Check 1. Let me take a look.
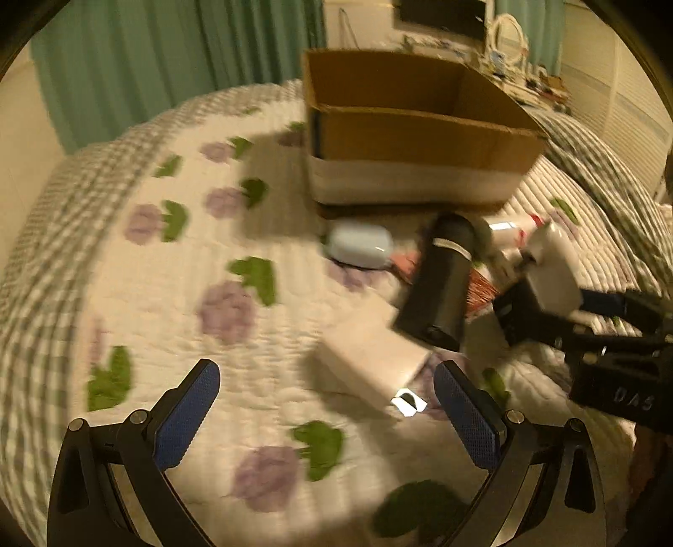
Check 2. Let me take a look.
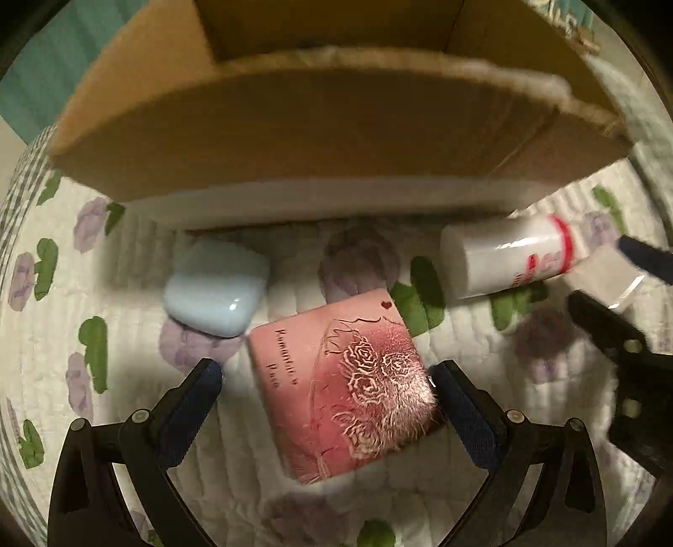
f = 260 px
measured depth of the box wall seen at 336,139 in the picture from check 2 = 56 mm
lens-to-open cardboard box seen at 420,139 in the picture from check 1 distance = 151 mm
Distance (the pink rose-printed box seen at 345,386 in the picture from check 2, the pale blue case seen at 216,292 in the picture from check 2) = 69 mm
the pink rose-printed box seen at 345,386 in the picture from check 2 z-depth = 96 mm
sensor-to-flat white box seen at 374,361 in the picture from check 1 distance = 128 mm
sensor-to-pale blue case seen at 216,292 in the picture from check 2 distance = 110 mm
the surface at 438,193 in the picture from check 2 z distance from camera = 87 mm
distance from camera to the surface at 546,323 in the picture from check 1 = 100 mm
